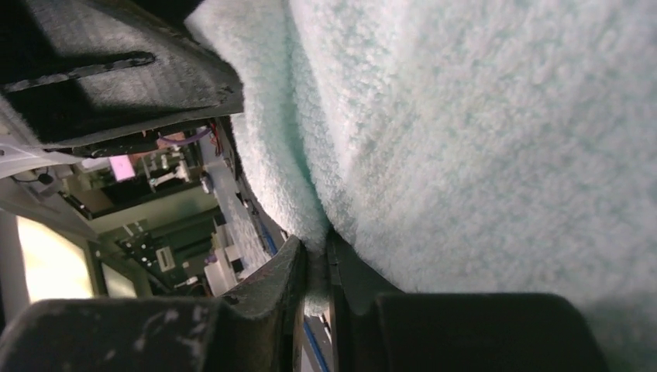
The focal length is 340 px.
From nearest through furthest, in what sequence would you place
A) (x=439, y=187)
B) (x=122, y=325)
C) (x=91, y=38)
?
(x=122, y=325) < (x=439, y=187) < (x=91, y=38)

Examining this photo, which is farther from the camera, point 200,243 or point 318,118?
point 200,243

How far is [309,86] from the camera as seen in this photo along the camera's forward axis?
0.386ft

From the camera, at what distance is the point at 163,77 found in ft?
0.384

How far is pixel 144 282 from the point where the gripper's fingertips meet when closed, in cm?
500.5

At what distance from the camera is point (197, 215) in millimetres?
4505

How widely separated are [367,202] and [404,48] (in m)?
0.049

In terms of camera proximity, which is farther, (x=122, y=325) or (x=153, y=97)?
(x=153, y=97)

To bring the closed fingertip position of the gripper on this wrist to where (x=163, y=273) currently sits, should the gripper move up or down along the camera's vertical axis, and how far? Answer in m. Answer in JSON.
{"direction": "down", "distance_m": 1.111}

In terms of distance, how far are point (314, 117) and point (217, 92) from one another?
36 mm

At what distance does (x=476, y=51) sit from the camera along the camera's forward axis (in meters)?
0.065

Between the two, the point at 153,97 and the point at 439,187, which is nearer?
the point at 439,187

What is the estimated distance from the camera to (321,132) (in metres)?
0.119

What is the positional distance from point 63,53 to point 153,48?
33mm

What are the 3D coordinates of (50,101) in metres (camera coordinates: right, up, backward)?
(-0.103, 0.032, -0.122)

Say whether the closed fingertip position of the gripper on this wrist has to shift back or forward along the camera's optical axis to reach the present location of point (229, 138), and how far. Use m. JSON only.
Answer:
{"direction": "forward", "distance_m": 0.187}

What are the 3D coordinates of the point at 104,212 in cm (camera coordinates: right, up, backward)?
(-274.5, -29.9, -405.4)

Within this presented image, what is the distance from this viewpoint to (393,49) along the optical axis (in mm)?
84

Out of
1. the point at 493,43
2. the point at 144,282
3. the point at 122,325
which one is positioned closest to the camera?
the point at 122,325

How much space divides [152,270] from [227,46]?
16.462ft

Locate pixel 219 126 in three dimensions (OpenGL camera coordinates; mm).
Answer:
(-118, 66, -360)

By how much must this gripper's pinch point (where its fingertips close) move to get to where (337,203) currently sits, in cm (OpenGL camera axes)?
(0.7, 1.5, 2.6)

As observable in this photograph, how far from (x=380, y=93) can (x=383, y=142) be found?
0.014 m

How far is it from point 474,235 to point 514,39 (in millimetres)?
42

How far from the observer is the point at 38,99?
0.119m

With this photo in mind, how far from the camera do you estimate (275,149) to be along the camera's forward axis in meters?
0.125

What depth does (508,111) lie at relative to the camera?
0.204ft
